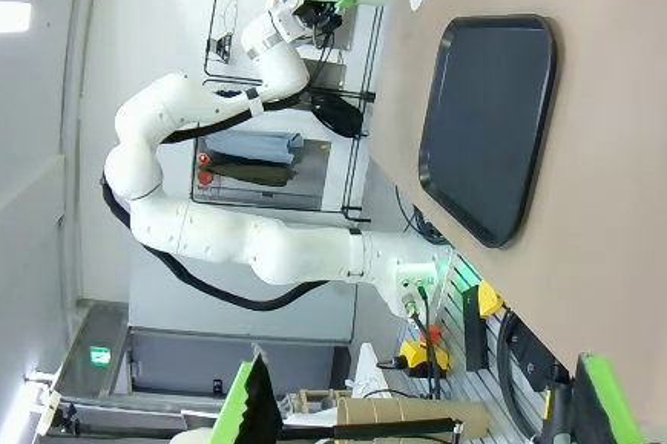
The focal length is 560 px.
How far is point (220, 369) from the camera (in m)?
5.003
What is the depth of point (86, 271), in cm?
424.0
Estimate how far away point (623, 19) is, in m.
0.440
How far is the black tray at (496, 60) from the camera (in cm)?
69.1
